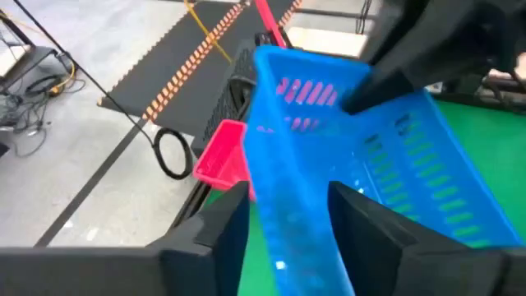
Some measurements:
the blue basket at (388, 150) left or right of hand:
right
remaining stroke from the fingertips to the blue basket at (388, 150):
8 cm
